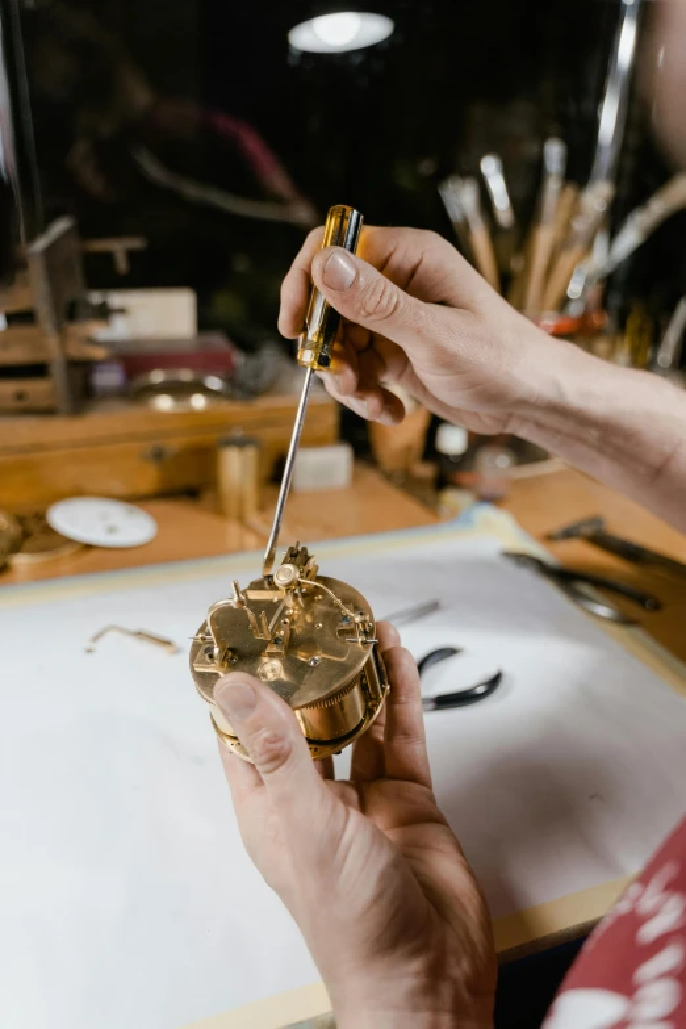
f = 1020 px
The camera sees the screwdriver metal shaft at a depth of 39.4 cm.
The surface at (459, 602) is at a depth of 55.6 cm.
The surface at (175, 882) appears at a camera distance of 38.4 cm.
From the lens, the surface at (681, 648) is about 52.9 cm away.
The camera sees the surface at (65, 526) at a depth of 59.0 cm.
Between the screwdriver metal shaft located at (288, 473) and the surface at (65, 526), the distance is 24.1 cm.
